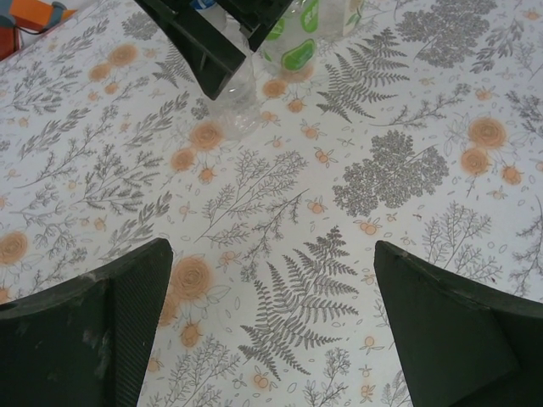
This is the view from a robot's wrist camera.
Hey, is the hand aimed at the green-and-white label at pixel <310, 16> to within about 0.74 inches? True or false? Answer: False
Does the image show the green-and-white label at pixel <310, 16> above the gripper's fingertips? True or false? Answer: True.
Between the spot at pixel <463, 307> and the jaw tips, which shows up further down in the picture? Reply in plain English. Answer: In the picture, the spot at pixel <463, 307> appears further down.
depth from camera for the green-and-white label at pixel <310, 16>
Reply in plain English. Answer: 14 inches or so.
